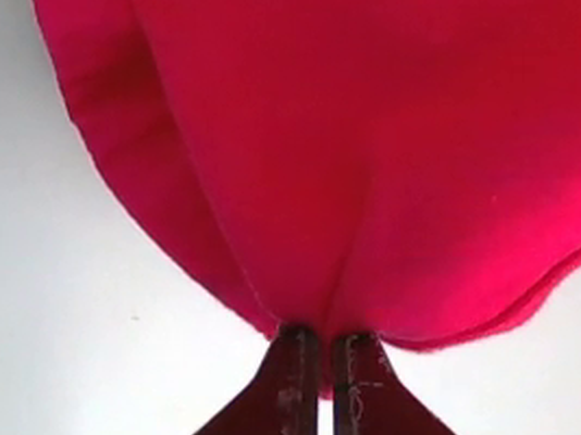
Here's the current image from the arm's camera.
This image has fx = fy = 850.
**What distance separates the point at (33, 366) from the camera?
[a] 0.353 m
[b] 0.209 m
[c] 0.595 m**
b

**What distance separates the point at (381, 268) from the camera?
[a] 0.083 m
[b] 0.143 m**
b

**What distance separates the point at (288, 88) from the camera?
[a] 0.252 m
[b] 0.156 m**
b

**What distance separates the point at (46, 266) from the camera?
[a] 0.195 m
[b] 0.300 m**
a

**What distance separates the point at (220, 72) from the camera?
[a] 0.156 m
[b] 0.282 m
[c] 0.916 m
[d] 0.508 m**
a

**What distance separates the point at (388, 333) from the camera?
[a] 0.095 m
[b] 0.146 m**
b

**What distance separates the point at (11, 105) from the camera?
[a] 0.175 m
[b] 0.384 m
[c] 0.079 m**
a

